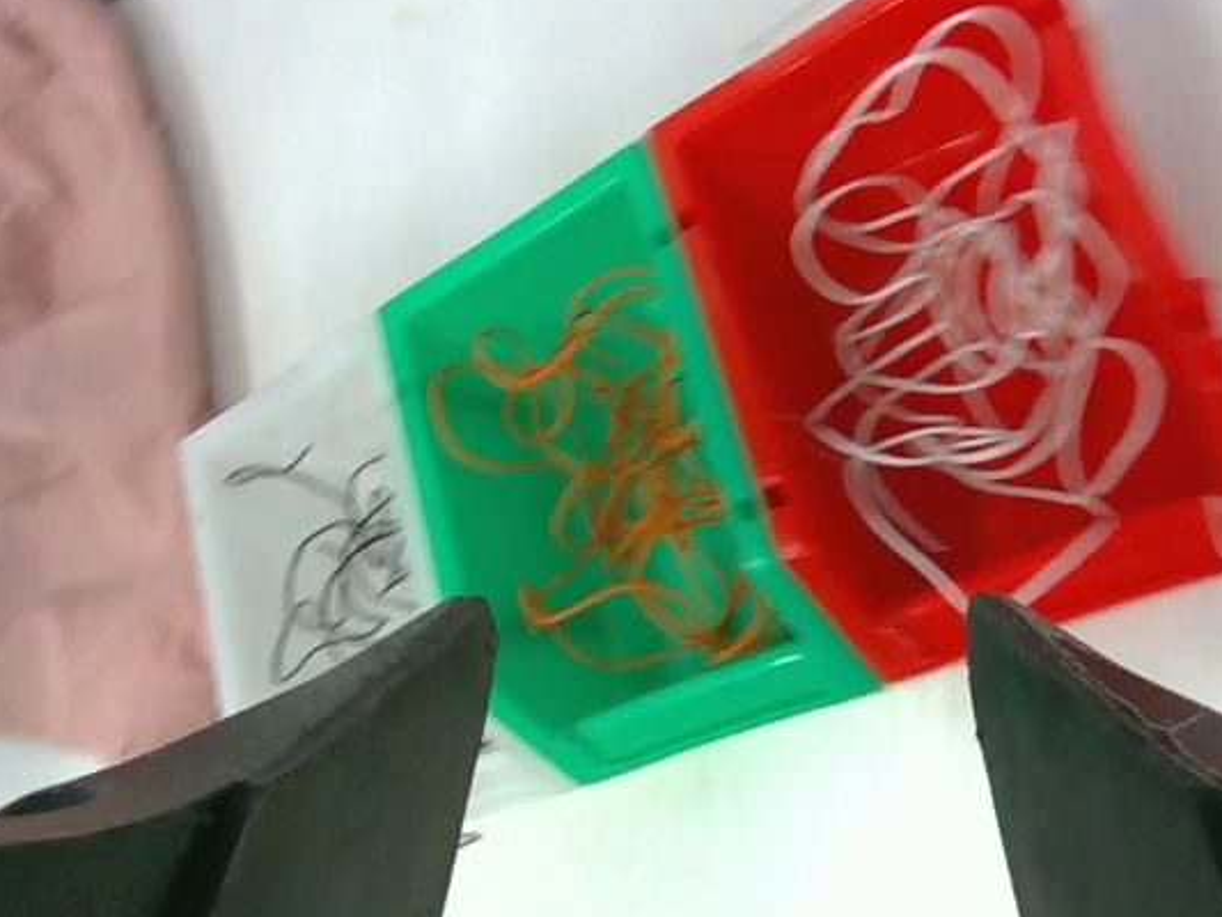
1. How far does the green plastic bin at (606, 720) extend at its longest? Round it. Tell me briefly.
From one end to the other, the green plastic bin at (606, 720) is roughly 18cm.
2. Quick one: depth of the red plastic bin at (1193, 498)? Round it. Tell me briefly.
The red plastic bin at (1193, 498) lies at roughly 25cm from the camera.
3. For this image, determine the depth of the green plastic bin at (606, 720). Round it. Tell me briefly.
Along the camera's viewing axis, the green plastic bin at (606, 720) is 33cm out.
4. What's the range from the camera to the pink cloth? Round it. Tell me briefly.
Measured from the camera, the pink cloth is 58cm away.
